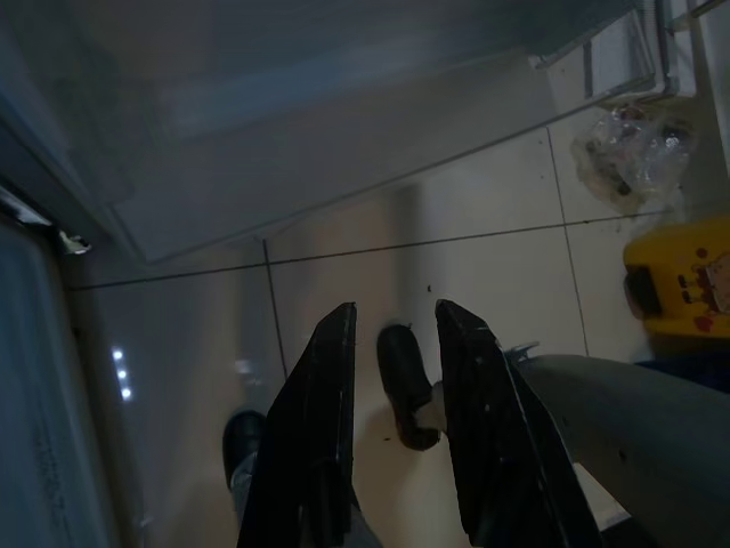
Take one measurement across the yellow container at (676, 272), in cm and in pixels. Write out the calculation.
Real size: about 21.0 cm
Opposite edges: (676, 225), (676, 333)
Apparent size = 333 - 225 = 108 px
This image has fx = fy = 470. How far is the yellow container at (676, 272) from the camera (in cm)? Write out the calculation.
Depth = focal length * real size / apparent size = 470 * 21.0 / 108 = 91.4 cm
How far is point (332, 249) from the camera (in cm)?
72.2
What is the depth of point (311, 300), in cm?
70.1
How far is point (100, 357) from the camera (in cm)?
59.1
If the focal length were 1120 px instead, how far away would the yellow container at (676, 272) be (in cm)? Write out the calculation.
Depth = focal length * real size / apparent size = 1120 * 21.0 / 108 = 217.8 cm
